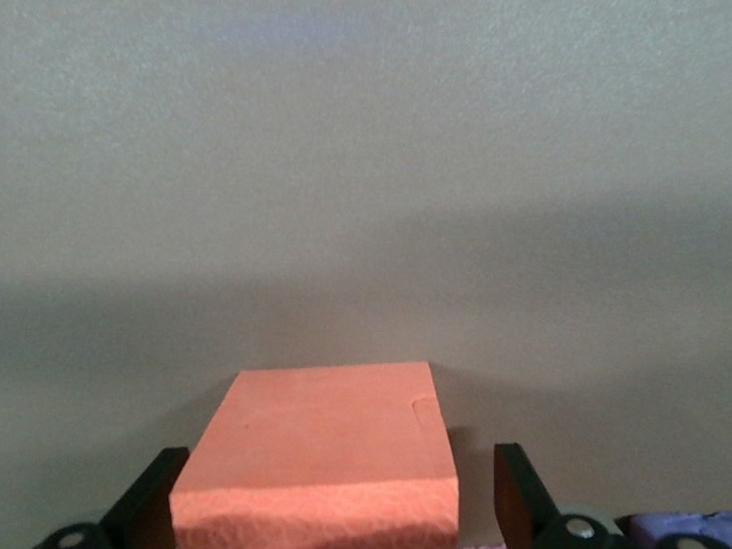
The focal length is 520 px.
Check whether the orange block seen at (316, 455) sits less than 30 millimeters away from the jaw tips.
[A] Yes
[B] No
[B] No
